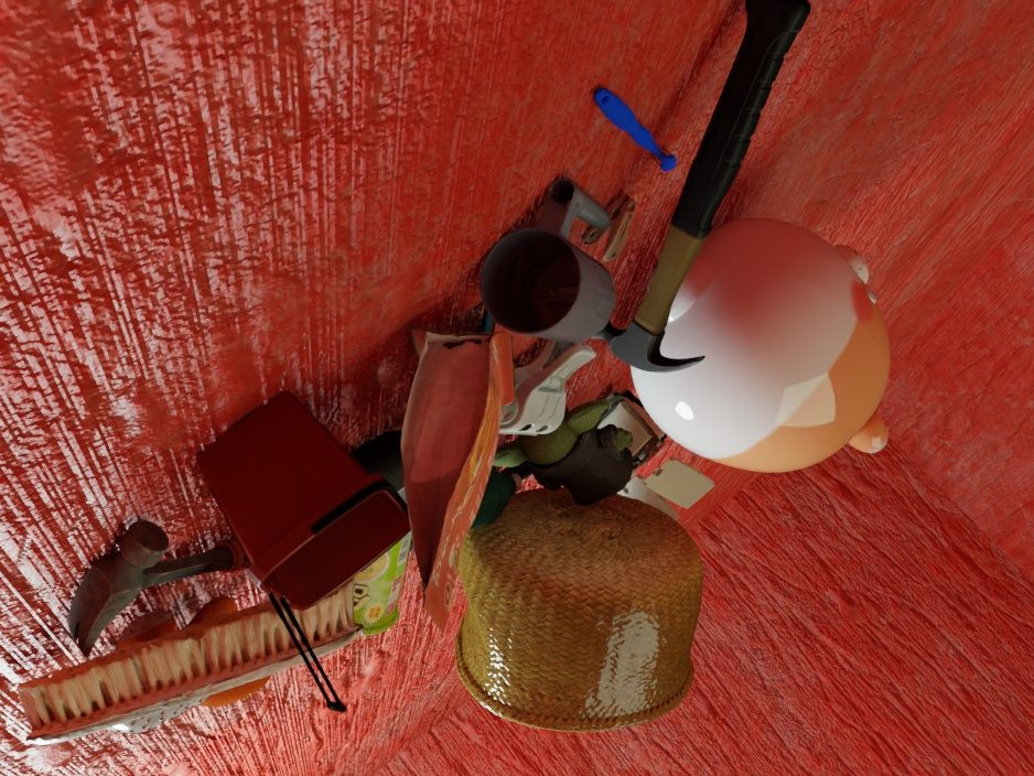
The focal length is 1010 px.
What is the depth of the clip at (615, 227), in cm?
87.9
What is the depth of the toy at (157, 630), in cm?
94.3
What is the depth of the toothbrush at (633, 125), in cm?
78.7
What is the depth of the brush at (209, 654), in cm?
82.4
